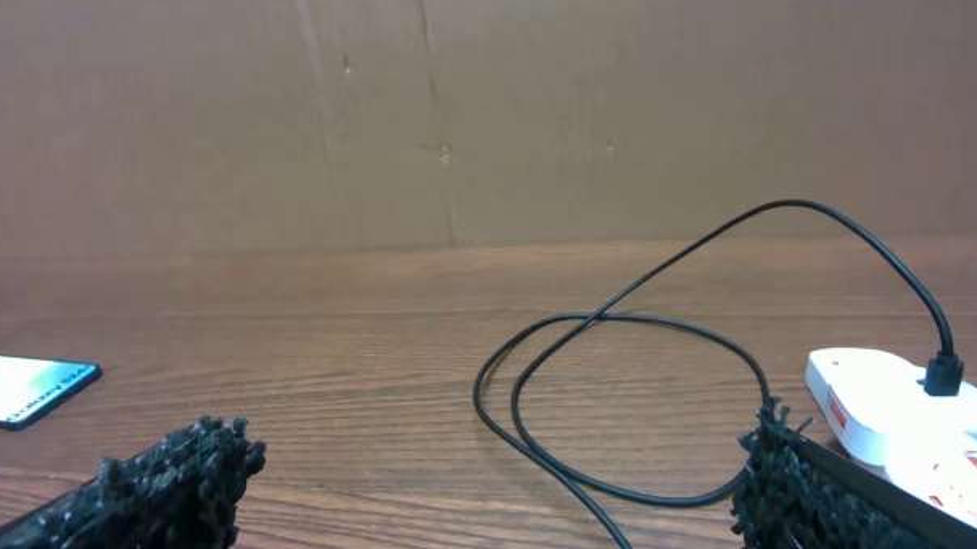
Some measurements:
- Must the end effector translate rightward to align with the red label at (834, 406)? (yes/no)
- yes
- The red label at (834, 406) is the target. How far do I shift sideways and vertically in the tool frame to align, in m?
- right 0.19 metres / down 0.13 metres
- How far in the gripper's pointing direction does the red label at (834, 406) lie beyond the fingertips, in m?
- 0.16 metres
